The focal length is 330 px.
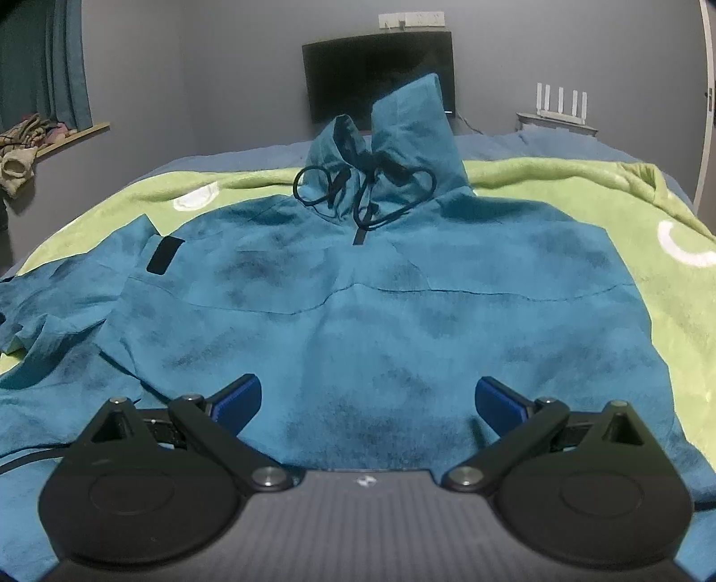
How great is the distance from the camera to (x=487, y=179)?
508 mm

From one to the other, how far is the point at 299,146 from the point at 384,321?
0.844m

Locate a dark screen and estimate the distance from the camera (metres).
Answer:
(377, 71), 1.493 metres

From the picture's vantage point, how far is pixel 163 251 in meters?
0.379

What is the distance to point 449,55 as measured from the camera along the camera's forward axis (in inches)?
53.08

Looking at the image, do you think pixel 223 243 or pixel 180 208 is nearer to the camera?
pixel 223 243

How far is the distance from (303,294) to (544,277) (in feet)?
0.848

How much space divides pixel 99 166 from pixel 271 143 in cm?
119.6

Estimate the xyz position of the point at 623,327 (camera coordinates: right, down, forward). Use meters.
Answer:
(0.220, 0.021, 0.223)

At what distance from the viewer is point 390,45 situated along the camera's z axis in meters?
1.382

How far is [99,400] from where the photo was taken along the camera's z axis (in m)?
0.248

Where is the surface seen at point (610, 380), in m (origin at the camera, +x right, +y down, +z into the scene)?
(0.163, 0.052, 0.174)

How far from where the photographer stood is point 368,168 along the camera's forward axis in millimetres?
481

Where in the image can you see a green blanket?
(662,286)

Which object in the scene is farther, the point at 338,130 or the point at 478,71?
the point at 478,71

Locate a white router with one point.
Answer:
(561, 100)

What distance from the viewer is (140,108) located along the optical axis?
1611mm

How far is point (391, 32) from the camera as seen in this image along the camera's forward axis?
52.38 inches

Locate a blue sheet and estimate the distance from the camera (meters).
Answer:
(250, 156), 0.928 meters

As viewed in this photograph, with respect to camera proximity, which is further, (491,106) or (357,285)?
(491,106)

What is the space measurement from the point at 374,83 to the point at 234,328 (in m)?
1.732

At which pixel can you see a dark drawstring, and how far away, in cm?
(363, 192), 47.8 cm

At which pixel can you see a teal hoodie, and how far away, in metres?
(394, 305), 0.296 metres
